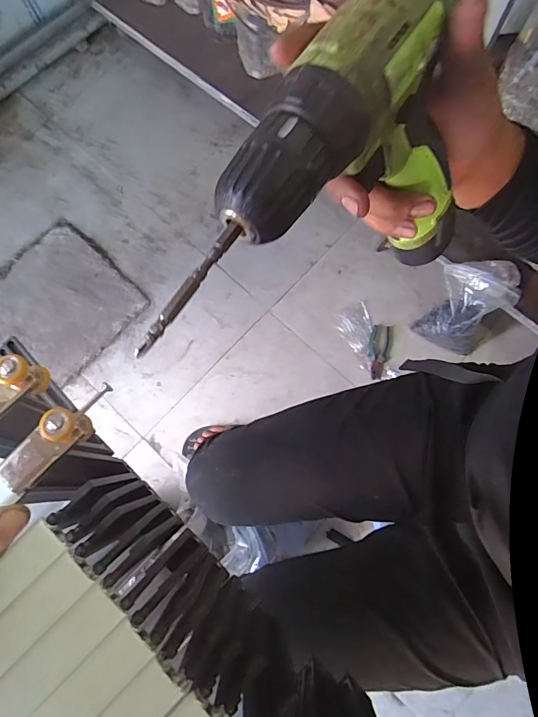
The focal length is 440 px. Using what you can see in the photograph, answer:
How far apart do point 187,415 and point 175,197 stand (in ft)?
2.249

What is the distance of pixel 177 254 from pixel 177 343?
27.5 cm

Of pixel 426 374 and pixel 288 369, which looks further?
pixel 288 369

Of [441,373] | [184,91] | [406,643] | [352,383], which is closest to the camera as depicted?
[406,643]

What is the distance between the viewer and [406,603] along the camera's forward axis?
52.3 cm

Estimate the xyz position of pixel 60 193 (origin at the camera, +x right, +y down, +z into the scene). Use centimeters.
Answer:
(-65.4, -51.8, 137.9)

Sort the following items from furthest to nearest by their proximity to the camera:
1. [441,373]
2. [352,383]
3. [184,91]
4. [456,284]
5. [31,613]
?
[184,91]
[352,383]
[456,284]
[441,373]
[31,613]

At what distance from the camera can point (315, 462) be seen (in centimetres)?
57.4

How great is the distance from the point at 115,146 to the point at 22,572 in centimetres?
150.9

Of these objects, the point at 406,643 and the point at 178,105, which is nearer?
the point at 406,643

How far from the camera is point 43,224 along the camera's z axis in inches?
53.14

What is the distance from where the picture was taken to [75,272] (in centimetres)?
131.5

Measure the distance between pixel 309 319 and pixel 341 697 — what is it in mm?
1084

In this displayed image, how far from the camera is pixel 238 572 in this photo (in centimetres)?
91.7

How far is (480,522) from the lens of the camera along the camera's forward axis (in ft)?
1.591

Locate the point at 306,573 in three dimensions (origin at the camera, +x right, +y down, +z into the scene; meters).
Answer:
(0.052, 0.298, 0.608)

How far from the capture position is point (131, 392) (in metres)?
1.224

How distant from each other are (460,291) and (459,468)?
0.640 meters

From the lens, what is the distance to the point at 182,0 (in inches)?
49.39

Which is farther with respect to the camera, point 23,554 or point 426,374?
point 426,374

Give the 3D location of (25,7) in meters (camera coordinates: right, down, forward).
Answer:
(-0.738, -1.064, 1.334)

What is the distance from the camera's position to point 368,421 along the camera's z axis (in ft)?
1.899

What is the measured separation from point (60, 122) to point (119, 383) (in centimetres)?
91.7
